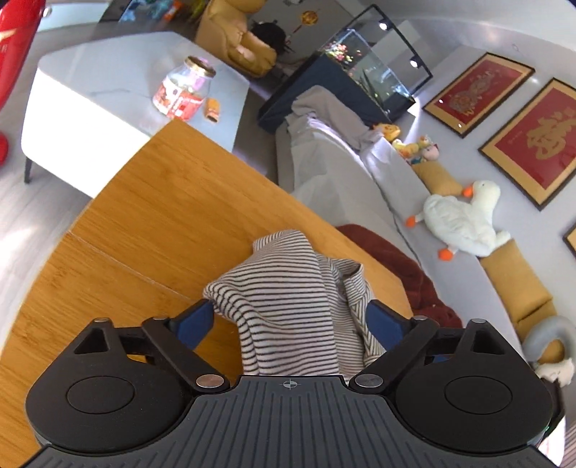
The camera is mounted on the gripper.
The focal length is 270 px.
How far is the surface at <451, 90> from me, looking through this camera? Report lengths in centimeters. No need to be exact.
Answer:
194 cm, roughly.
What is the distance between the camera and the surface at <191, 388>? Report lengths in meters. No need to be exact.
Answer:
Depth: 0.06 m.
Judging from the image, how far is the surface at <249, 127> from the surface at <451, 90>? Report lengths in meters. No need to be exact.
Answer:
I get 1.95 m.
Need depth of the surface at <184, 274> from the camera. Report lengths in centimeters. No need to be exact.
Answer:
It's about 21 cm away.
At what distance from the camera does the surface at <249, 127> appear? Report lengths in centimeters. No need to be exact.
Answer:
It's roughly 212 cm from the lens.
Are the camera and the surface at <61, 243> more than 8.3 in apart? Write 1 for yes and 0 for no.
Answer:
0
